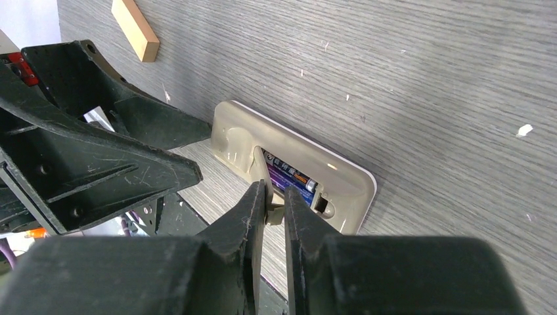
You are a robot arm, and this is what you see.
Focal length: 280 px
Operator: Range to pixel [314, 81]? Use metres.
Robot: 0.174 metres.
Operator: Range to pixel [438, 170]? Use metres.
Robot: 0.140 metres.
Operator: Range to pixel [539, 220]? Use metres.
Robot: 0.119 metres.
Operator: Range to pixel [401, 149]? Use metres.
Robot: 0.149 metres.
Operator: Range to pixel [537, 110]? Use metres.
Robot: 0.112 metres.
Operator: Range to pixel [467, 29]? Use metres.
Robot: 0.120 metres.
